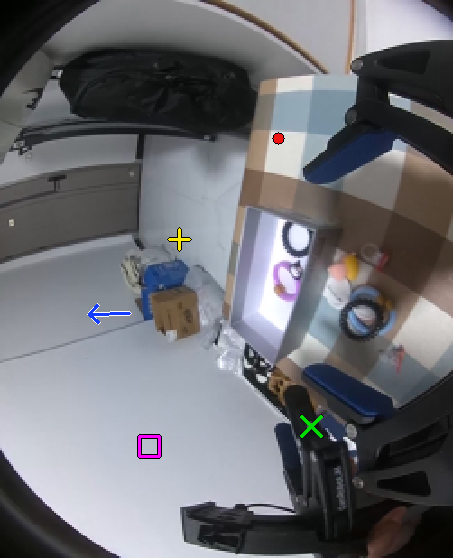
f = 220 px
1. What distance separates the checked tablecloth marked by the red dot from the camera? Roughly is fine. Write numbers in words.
Two hundred fifty-one millimetres.
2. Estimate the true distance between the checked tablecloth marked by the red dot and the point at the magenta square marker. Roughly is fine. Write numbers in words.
One thousand one hundred sixteen millimetres.
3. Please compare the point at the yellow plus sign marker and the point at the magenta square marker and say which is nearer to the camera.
The point at the magenta square marker.
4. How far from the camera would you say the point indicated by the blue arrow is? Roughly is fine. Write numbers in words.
One thousand two hundred fifteen millimetres.
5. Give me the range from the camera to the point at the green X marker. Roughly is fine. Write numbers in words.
One hundred eight millimetres.
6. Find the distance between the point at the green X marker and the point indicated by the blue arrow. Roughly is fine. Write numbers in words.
One thousand five hundred eighty-five millimetres.
